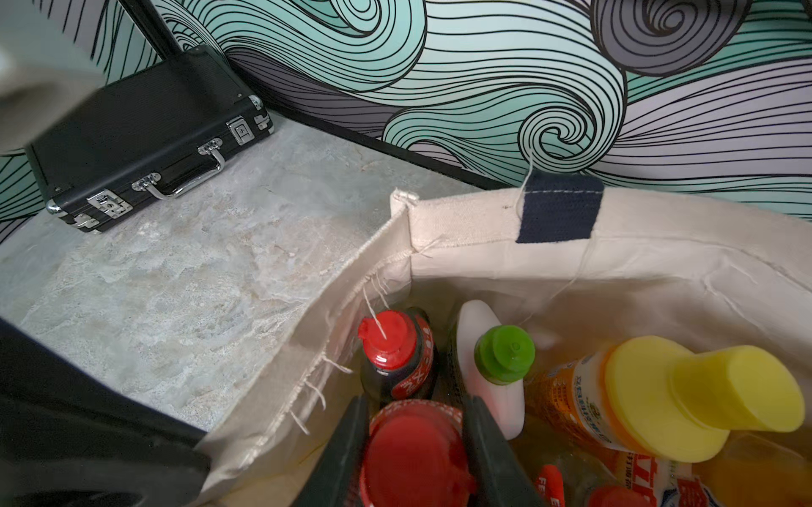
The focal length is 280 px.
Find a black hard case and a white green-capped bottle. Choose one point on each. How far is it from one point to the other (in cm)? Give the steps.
Black hard case: at (144, 131), depth: about 41.6 cm
White green-capped bottle: at (506, 355), depth: about 15.9 cm
Gap across the image: about 49.7 cm
Depth gap = 41.6 - 15.9 = 25.7 cm
Total distance = sqrt(gap across the image^2 + depth gap^2) = sqrt(49.7^2 + 25.7^2) = 56.0 cm
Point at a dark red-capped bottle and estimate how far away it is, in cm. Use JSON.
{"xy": [393, 351], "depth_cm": 14.4}
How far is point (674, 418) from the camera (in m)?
0.132
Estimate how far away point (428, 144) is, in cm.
48.8
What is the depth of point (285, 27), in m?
0.442
